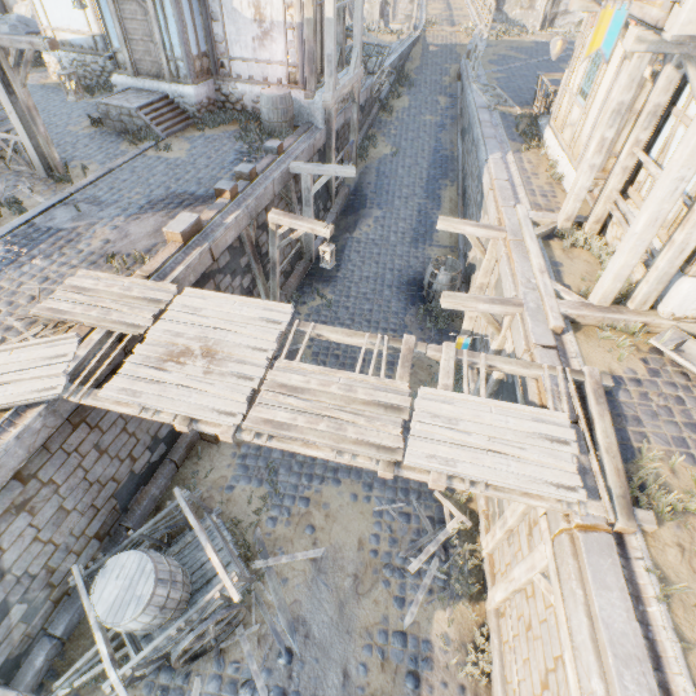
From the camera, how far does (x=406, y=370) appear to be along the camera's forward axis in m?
6.10

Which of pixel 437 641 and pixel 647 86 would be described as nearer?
pixel 437 641

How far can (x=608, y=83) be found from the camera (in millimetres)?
9578

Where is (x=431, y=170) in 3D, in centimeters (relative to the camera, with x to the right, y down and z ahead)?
(334, -719, 1701)

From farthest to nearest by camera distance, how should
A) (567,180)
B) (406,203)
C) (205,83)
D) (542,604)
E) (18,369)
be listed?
1. (406,203)
2. (205,83)
3. (567,180)
4. (18,369)
5. (542,604)

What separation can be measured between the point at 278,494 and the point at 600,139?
9128 mm

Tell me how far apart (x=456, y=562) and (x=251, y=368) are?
5064mm

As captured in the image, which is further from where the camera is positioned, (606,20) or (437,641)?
(437,641)

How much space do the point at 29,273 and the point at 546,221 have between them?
10.6 meters

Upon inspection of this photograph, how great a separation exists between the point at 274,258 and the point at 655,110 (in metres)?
7.90

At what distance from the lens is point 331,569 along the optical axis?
290 inches

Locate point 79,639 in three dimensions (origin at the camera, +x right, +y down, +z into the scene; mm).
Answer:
(-4357, 4727, 6477)

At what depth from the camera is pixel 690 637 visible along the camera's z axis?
13.5ft

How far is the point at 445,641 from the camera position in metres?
6.72

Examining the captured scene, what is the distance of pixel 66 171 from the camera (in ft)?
35.0

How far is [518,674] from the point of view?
573 centimetres

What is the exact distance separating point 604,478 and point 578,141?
9219 millimetres

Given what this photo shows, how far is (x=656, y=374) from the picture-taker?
6508mm

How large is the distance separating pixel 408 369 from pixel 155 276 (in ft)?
16.5

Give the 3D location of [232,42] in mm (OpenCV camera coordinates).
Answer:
(-3528, -9255, 12602)

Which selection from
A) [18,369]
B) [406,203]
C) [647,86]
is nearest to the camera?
[18,369]

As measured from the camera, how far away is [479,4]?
28.8 metres

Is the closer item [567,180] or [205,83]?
[567,180]
